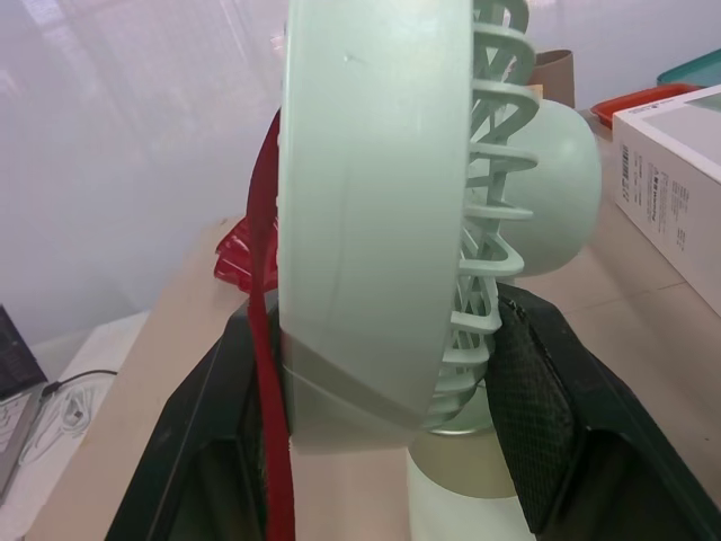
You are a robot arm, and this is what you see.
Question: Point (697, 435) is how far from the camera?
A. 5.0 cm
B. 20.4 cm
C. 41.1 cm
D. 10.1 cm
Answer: B.

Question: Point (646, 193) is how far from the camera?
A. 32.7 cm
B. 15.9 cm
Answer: A.

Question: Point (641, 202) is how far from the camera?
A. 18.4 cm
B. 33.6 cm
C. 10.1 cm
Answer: B.

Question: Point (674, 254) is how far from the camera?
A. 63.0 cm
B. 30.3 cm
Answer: B.

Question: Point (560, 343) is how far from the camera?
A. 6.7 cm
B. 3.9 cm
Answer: A.

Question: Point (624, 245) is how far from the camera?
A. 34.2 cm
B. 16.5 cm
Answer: A.

